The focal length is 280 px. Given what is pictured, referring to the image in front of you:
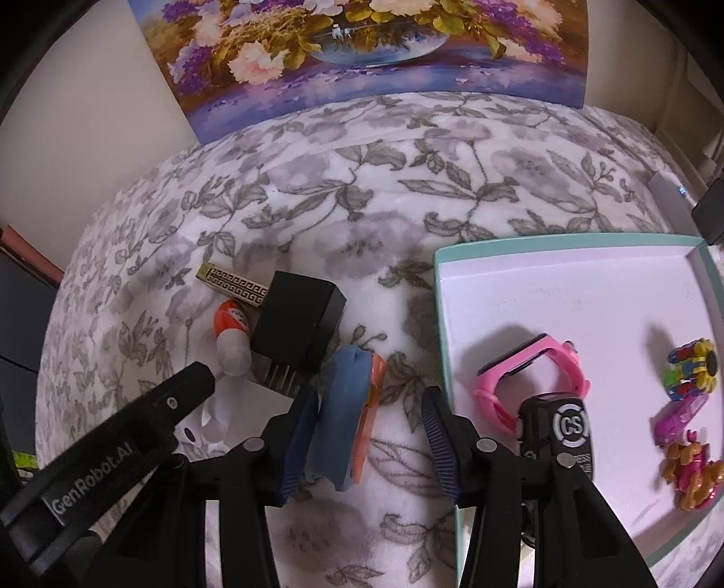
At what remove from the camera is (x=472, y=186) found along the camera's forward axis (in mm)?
193

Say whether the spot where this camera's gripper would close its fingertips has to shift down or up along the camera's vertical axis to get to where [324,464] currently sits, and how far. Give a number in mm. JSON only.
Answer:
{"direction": "down", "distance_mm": 28}

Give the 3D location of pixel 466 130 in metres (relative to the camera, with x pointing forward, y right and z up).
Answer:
(0.221, 0.100, 0.190)

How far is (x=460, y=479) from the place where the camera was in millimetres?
62

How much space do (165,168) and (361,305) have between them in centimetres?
48.6

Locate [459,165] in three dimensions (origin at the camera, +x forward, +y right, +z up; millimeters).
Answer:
(203, 79, 131)

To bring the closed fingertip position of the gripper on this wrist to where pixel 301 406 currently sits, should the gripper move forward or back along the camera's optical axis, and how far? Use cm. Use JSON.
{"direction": "back", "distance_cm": 2.8}

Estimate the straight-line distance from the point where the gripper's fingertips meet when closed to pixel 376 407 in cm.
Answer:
1.2

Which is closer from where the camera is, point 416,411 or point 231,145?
point 416,411

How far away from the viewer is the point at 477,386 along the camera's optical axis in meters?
0.129

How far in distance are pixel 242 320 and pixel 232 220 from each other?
0.434ft

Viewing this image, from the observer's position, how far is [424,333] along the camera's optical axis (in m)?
0.162

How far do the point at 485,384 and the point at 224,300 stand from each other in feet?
0.636

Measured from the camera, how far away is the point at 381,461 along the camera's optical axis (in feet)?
0.460

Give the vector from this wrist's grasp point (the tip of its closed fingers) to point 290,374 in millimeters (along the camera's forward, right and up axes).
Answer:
(24, -45, 4)

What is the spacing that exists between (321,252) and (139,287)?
227mm

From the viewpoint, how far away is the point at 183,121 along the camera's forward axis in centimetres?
32.7

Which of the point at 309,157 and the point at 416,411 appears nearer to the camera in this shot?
the point at 416,411

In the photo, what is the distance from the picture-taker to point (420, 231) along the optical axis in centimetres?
18.6

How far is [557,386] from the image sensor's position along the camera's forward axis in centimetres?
13.0

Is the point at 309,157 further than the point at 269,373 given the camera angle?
Yes

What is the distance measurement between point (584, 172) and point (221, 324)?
33.3cm

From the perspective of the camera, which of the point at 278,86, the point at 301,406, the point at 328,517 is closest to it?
the point at 301,406

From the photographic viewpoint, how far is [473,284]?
0.533 feet

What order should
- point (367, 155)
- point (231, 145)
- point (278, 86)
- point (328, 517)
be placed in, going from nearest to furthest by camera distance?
point (328, 517), point (367, 155), point (278, 86), point (231, 145)

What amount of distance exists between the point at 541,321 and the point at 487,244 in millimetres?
58

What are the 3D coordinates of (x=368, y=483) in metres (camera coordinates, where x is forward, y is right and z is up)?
(0.137, 0.000, -0.092)
